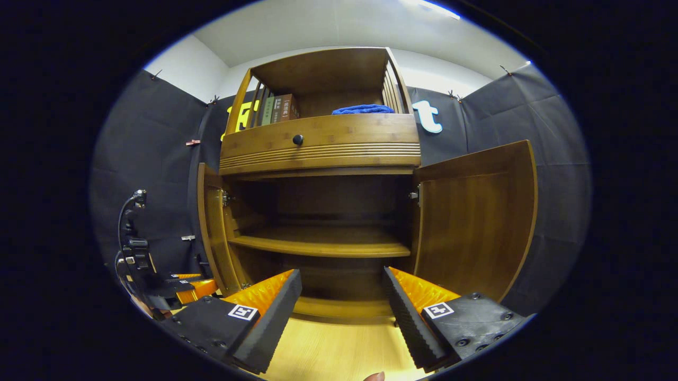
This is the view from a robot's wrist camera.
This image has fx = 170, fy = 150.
[request] How far does the camera sit from the wooden shoe cabinet at (318, 151)?
1. 66.5 centimetres 2. 37.3 centimetres 3. 20.9 centimetres 4. 11.7 centimetres
[reply] 2.
[request] How far into the scene is the point at (311, 118), counting from the camera?
1. 6.1 centimetres 2. 20.7 centimetres 3. 38.2 centimetres 4. 11.2 centimetres
[reply] 3.
[request] How far from the blue cloth at (363, 109) is the wooden shoe cabinet at (318, 151)?
1. 21.9 centimetres 2. 15.0 centimetres
[reply] 1.
[request] depth from camera for the black knob at (298, 139)
1. 36.1 centimetres 2. 72.7 centimetres 3. 294.6 centimetres 4. 146.3 centimetres
[reply] 1.
[request] The point at (329, 280): how much farther than the bare shelf at (322, 246)?
1. 39.1 centimetres 2. 24.0 centimetres
[reply] 2.
[request] Estimate how far from the lens the blue cloth at (363, 109) is.
1. 44.0 centimetres 2. 15.3 centimetres 3. 26.0 centimetres 4. 74.7 centimetres
[reply] 1.
[request] Estimate how far the black knob at (298, 139) lies from the bare shelf at (322, 246) in the physical scene.
1. 242.8 centimetres 2. 123.1 centimetres 3. 62.4 centimetres 4. 31.6 centimetres
[reply] 4.
